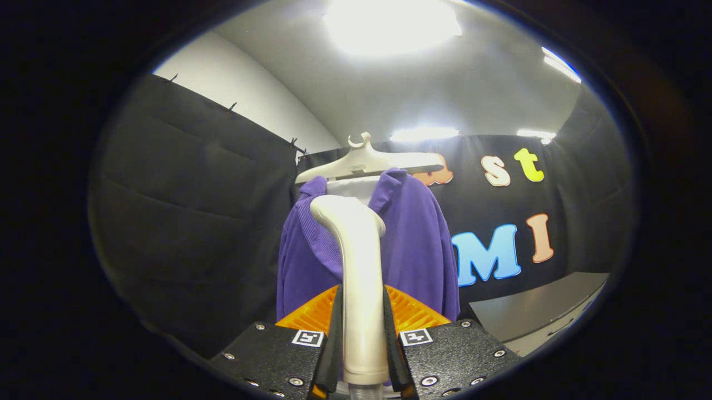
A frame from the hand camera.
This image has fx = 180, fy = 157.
[request] Depth comparison between the spot at pixel (x=295, y=111) and the spot at pixel (x=370, y=183): which is farther? Return JSON.
[reply] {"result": "spot at pixel (x=295, y=111)"}
[request] Can you see the purple garment? Return JSON.
[reply] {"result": true}
